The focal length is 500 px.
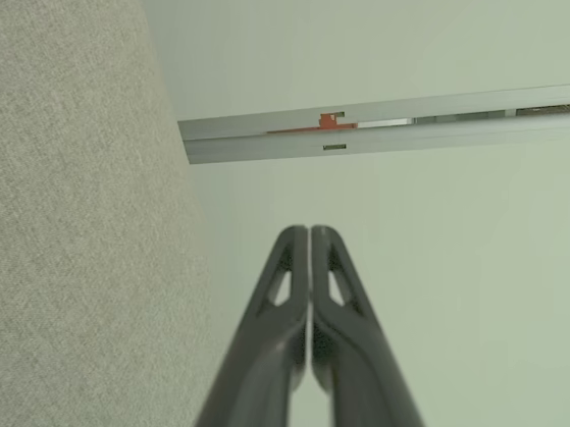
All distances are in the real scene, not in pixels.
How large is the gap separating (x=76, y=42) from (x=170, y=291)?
0.184m

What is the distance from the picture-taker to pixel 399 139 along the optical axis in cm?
73.4

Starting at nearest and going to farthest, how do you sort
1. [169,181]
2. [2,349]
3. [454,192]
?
[2,349]
[169,181]
[454,192]

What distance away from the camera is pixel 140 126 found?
336 millimetres

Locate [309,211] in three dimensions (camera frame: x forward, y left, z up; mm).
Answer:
(807, -41, 4)

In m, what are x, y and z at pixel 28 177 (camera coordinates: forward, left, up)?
(0.219, 0.113, 0.016)

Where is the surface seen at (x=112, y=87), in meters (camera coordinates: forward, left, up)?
(0.301, 0.104, 0.077)

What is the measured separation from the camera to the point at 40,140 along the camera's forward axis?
22.9 cm

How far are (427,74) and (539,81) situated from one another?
0.153 meters

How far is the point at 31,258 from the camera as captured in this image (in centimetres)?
21.8

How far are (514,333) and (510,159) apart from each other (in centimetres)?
36.4

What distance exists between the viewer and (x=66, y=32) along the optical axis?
10.12 inches

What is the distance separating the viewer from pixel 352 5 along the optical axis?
63.9 centimetres

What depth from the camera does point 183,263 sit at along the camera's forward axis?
400mm

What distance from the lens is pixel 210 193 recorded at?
2.646 feet

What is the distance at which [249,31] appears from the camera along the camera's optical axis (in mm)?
668

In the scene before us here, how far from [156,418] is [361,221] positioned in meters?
0.544

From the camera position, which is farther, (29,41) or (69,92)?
(69,92)

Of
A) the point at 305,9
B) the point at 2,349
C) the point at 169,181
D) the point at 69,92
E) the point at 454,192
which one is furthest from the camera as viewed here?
the point at 454,192

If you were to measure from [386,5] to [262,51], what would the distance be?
0.572 feet

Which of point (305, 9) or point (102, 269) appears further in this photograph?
point (305, 9)
